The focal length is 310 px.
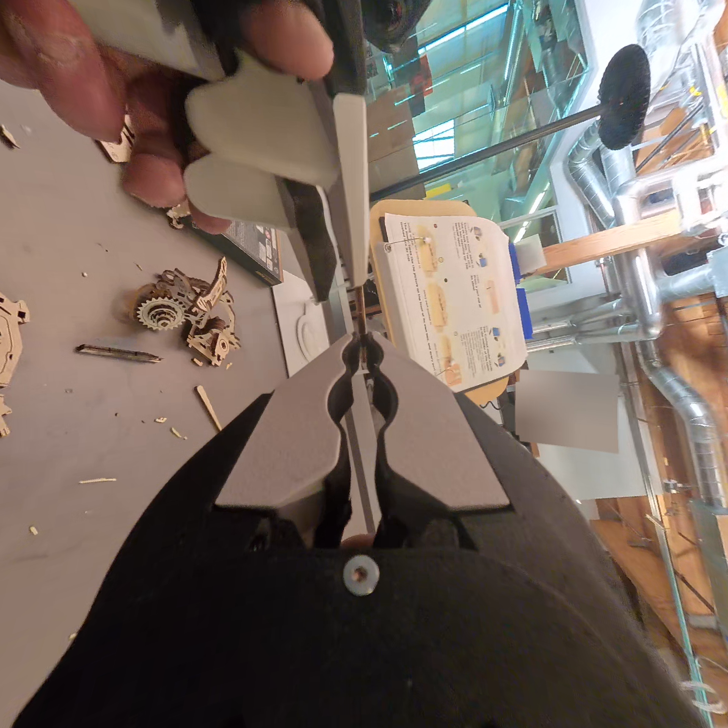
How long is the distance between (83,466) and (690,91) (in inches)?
165.30

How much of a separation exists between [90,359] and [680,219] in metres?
3.235

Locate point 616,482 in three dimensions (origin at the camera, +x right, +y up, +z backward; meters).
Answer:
(3.359, -1.575, -4.060)

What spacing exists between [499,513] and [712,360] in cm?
480.6

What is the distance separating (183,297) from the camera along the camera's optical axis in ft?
0.868

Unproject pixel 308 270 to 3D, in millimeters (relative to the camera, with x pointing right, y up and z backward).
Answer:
(-28, 47, -155)

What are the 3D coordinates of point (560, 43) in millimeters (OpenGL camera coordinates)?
(2294, 3747, -3570)

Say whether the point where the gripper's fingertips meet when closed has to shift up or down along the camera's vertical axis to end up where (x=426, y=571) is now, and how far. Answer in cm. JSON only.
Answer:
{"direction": "down", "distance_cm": 4.9}

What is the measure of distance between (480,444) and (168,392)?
0.266 metres

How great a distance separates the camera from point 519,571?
0.166 feet

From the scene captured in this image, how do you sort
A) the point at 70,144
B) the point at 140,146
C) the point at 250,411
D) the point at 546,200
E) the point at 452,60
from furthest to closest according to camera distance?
the point at 452,60
the point at 546,200
the point at 70,144
the point at 140,146
the point at 250,411

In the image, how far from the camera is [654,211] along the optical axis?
2.695 meters

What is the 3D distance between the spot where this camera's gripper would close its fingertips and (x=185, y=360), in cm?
21.1

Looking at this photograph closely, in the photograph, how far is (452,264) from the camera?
0.497m

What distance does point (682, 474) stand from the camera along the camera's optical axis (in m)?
3.498

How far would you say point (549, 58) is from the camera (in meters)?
3.799

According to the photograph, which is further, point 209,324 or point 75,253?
point 209,324

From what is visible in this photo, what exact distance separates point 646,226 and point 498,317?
2808mm

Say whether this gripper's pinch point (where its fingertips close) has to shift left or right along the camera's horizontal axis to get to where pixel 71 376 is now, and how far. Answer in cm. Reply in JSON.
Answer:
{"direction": "left", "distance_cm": 18.8}

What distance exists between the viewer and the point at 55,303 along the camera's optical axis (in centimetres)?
19.7

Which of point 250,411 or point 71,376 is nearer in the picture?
point 250,411

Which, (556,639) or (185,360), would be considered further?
(185,360)

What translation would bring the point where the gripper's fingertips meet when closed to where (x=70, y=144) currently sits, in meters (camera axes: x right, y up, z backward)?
(-0.217, 0.147, -0.072)

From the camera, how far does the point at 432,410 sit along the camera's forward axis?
8.8 centimetres

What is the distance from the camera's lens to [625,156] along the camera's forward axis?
9.154 feet

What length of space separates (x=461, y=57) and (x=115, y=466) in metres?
6.683

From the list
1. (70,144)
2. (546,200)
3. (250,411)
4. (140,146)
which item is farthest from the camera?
(546,200)
